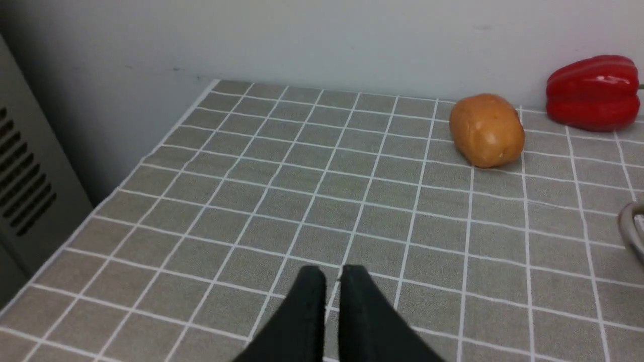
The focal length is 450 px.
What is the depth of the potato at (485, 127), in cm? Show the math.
Actual size: about 7.2 cm
Endpoints: (474, 96), (499, 166)
Size in the image = sqrt((499 - 474)^2 + (166 - 96)^2) = 74 px
Distance from the camera = focal length * actual size / size in the image = 450 * 7.2 / 74 = 43.8 cm
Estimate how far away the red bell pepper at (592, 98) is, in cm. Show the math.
Actual size: about 7.3 cm
Endpoints: (592, 57), (592, 130)
Size in the image = 130 - 57 = 73 px
Distance from the camera = focal length * actual size / size in the image = 450 * 7.3 / 73 = 45.0 cm
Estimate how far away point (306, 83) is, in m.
0.57
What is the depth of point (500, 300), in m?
0.32
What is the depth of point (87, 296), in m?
0.34
